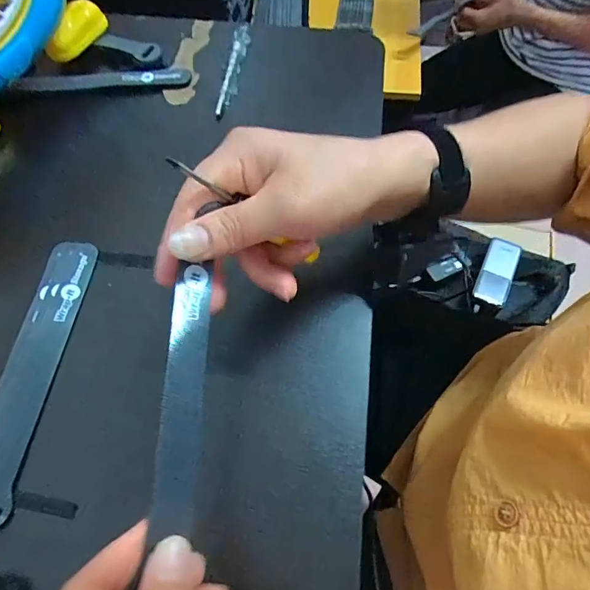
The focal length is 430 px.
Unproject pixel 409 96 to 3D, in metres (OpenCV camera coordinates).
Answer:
(0.200, -0.346, 0.755)

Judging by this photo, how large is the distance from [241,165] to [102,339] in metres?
0.182

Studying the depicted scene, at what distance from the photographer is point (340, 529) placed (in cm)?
29.0

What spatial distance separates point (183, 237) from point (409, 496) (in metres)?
0.254

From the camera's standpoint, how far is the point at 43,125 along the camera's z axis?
1.349 ft

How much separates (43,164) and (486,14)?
76.6 centimetres

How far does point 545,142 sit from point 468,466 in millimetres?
237

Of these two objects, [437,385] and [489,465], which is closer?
[489,465]

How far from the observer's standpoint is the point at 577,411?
0.213m

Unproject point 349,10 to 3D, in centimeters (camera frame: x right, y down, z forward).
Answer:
(10.8, -55.9, 84.8)

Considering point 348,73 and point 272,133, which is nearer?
point 272,133

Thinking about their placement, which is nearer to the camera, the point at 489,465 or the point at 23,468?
the point at 489,465

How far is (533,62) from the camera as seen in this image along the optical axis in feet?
2.792

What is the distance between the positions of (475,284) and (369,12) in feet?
2.005

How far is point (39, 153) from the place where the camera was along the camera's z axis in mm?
418

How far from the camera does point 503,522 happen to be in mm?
224

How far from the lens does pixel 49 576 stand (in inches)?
9.64

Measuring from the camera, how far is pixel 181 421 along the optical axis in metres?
0.208

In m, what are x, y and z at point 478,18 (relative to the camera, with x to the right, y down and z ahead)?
(0.324, -0.486, 0.761)

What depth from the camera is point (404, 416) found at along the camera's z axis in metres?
0.819

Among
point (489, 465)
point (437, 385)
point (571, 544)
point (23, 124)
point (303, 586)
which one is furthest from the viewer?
point (437, 385)

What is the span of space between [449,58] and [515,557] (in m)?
0.975

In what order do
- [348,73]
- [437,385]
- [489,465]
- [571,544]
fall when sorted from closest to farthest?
[571,544]
[489,465]
[348,73]
[437,385]
